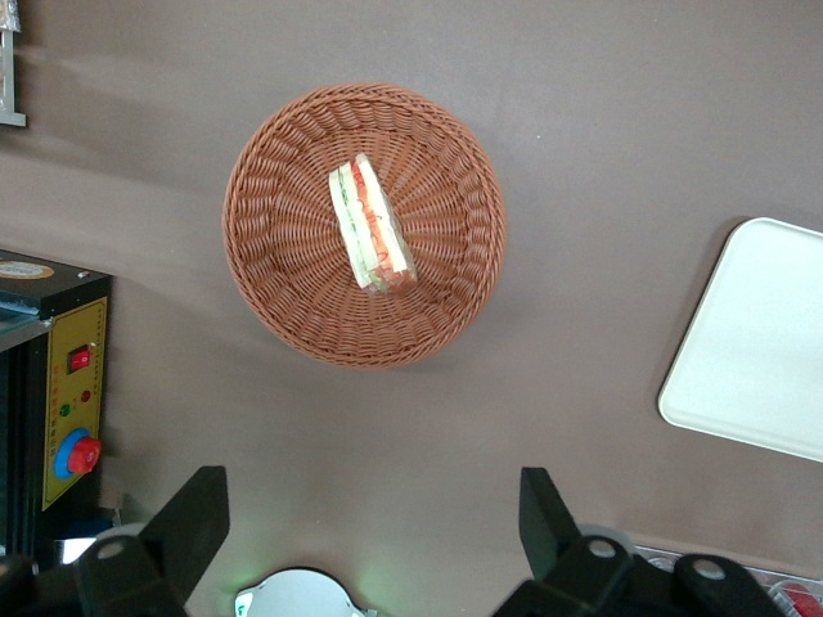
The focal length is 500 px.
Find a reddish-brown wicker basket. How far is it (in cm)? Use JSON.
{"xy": [282, 295], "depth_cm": 56.6}
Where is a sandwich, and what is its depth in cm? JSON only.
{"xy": [370, 230], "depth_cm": 47.1}
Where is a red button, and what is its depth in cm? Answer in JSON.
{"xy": [86, 396], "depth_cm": 58.5}
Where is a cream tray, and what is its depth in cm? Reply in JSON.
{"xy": [759, 347], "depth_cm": 60.0}
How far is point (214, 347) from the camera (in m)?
0.61
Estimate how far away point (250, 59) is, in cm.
52.2
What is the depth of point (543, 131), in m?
0.54
